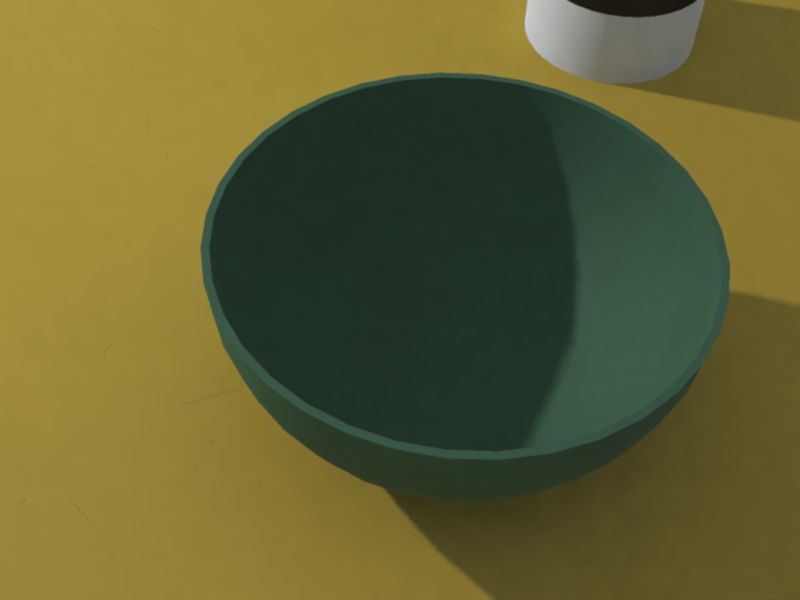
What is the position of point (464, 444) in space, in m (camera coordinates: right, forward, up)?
(0.024, 0.464, -0.055)

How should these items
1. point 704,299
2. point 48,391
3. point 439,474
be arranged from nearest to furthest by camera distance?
point 439,474 → point 704,299 → point 48,391

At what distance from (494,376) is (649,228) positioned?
8.3 cm

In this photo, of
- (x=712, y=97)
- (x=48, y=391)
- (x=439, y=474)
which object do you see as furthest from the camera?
(x=712, y=97)

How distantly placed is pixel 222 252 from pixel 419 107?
10.7cm

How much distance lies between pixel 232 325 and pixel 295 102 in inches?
7.56

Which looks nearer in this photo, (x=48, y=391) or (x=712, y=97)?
(x=48, y=391)

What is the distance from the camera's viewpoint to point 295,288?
48.6 cm

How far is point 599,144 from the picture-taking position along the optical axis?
0.48 meters

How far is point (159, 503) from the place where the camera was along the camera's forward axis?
1.466ft

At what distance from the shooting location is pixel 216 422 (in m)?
0.47

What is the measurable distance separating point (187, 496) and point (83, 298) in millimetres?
109

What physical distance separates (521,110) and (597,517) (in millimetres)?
163

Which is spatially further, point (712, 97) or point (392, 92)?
point (712, 97)

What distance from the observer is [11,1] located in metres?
0.64

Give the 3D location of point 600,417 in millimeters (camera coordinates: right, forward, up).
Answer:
(75, 457, -44)

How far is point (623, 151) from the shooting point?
0.48 metres

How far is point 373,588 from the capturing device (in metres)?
0.43

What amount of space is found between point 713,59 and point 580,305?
20.3 centimetres

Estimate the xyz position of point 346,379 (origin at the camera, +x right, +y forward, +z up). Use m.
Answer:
(-0.021, 0.480, -0.031)

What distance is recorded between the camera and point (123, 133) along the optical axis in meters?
0.58

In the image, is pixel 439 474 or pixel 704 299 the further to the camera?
pixel 704 299

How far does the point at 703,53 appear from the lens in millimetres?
633
